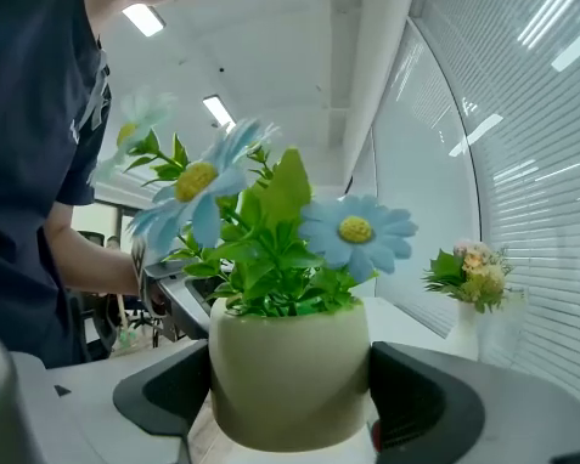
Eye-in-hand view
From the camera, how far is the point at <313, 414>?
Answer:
Measured from the camera, the point at <313, 414> is 0.06 m away.
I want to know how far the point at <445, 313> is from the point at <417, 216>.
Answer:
The segment joining the point at <445, 313> and the point at <417, 216> has a length of 0.50 m.
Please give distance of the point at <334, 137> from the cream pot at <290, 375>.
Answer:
As the crow flies, the point at <334, 137> to the cream pot at <290, 375> is 3.71 m.
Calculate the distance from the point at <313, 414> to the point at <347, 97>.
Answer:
The actual distance between the point at <313, 414> and the point at <347, 97> is close to 3.10 m.
